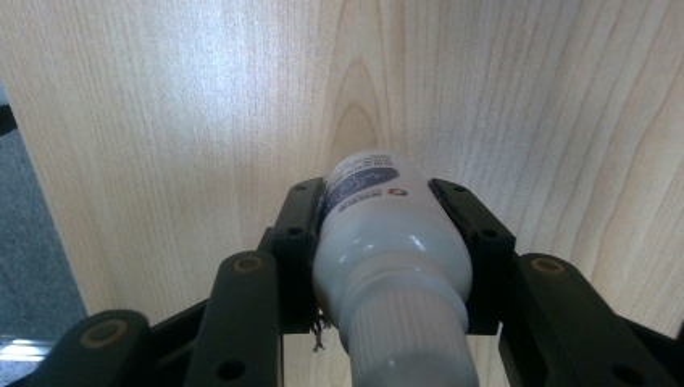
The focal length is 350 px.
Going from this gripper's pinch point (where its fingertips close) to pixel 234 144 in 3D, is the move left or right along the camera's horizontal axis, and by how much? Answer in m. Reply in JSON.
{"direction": "left", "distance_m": 0.050}

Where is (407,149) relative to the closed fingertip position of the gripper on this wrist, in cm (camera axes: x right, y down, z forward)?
(1.7, -2.4, 2.3)

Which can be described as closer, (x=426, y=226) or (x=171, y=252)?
(x=426, y=226)

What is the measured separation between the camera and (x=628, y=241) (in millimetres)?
155

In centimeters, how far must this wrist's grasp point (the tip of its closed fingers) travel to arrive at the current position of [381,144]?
3.4

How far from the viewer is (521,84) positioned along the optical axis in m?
0.126

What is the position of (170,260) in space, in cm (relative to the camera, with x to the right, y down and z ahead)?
(-7.7, 3.0, 15.7)

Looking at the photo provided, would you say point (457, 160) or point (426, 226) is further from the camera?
point (457, 160)

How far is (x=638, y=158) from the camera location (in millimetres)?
138

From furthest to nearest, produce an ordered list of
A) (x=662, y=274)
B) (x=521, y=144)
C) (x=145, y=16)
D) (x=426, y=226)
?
(x=662, y=274) > (x=521, y=144) > (x=145, y=16) > (x=426, y=226)

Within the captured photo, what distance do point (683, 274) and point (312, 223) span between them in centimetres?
18.8

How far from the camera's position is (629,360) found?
0.049 m

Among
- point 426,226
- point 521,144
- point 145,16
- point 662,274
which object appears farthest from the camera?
point 662,274

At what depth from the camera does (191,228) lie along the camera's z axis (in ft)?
0.491

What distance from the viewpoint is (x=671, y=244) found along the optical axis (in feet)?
0.511

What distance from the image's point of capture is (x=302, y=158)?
137mm

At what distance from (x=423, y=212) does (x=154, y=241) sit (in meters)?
0.128

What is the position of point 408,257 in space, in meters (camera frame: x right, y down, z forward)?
(0.013, 0.012, 0.066)

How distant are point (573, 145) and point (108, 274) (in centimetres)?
20.6

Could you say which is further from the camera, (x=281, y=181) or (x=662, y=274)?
(x=662, y=274)

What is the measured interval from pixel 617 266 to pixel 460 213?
129mm

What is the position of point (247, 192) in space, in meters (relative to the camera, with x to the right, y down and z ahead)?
(-0.038, 0.000, 0.143)

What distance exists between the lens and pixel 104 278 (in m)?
0.160

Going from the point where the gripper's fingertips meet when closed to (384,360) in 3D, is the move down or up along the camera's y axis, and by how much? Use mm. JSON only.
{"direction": "down", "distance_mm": 18}

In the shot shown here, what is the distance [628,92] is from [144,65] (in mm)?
174

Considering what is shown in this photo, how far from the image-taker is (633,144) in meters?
0.135

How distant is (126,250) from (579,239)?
20.1 cm
